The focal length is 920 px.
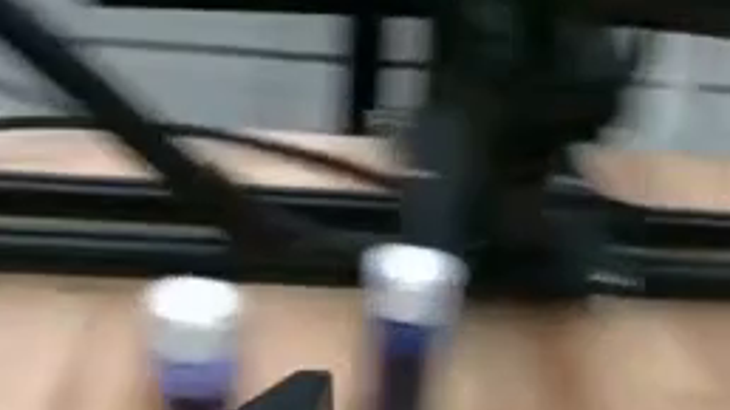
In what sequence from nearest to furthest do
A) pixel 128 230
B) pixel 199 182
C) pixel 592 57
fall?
1. pixel 592 57
2. pixel 199 182
3. pixel 128 230

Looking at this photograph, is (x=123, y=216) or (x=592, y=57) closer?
(x=592, y=57)

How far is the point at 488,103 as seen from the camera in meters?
0.46

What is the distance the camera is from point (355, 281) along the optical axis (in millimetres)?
525

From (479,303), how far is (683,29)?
21.2 cm

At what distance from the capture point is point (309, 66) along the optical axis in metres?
2.74

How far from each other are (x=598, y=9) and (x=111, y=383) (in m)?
0.28

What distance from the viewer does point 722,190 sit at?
2.123 ft

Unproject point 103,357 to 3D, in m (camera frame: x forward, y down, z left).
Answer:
(0.468, 0.076, 0.128)

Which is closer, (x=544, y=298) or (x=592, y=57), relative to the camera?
(x=592, y=57)

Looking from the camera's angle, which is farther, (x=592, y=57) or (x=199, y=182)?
(x=199, y=182)

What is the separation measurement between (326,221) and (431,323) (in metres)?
0.19

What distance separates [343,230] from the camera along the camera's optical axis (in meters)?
0.56

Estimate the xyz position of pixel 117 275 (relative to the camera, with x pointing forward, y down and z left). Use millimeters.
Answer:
(522, 40, 134)

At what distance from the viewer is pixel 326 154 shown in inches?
25.25

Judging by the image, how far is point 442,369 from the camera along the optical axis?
1.543 feet

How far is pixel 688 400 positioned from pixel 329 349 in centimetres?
18.9

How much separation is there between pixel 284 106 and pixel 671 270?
6.687 ft

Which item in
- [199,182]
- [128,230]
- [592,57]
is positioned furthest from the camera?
[128,230]

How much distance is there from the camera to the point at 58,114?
0.65m

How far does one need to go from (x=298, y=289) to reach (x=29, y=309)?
0.14 meters

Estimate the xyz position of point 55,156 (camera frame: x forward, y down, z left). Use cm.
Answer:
(61.5, -2.9, 19.5)

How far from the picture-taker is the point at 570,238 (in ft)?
1.70
